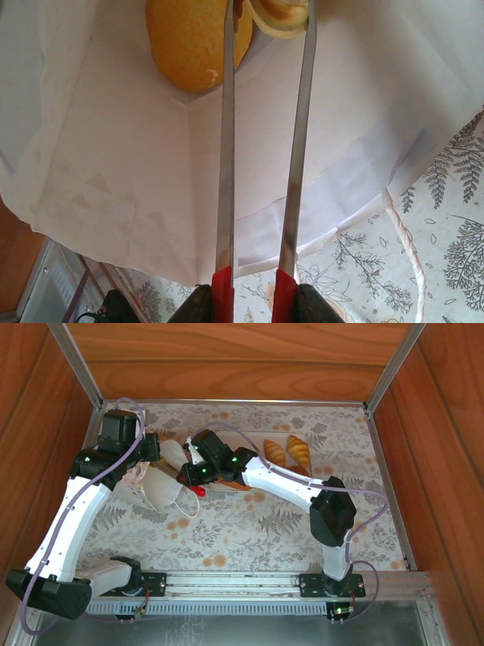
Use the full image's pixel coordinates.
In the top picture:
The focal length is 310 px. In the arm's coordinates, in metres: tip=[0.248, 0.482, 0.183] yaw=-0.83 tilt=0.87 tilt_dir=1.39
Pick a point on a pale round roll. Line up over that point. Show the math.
Pale round roll: pixel (282, 14)
Spot straight below the gripper: (253, 300)
Offset right in the picture ≈ -0.009 m (as if seen from straight overhead; perspective puts the point's pixel right of the landing spot)
Offset up in the picture ≈ 0.134 m
Picture right, in the arm's axes = (cos(yaw), sin(yaw)) = (cos(-0.83), sin(-0.83)) = (0.675, -0.738)
Picture up, in the arm's axes = (-sin(yaw), cos(yaw)) = (0.738, 0.675)
Move = offset right · picture right + offset up · picture up = -0.009 · (0.675, -0.738) + 0.134 · (0.738, 0.675) = (0.093, 0.097) m
New position = tip + move = (0.248, 0.482) + (0.093, 0.097) = (0.341, 0.579) m
Distance to move = √(0.093² + 0.097²) = 0.134 m
Already lined up (within 0.02 m)? 0.134 ≥ 0.02, so no
